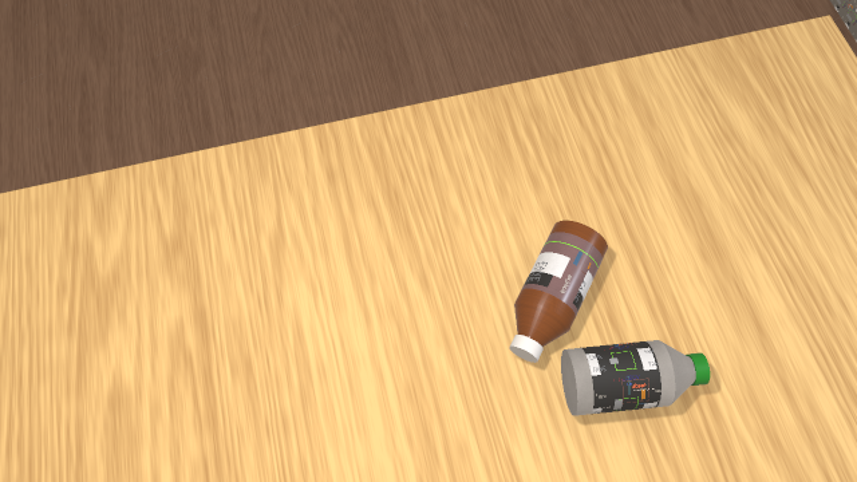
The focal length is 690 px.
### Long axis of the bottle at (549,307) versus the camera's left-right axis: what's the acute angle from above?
62°

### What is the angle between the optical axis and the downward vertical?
24°

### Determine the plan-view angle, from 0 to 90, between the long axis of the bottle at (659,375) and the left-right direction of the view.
6°

